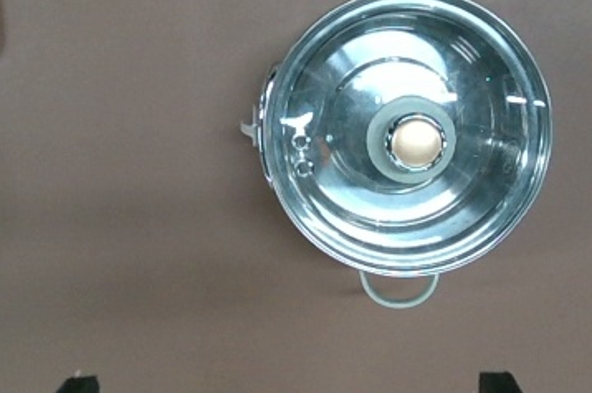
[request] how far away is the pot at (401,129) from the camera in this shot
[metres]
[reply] 0.48 metres
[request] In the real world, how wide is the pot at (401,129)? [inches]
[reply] 10 inches
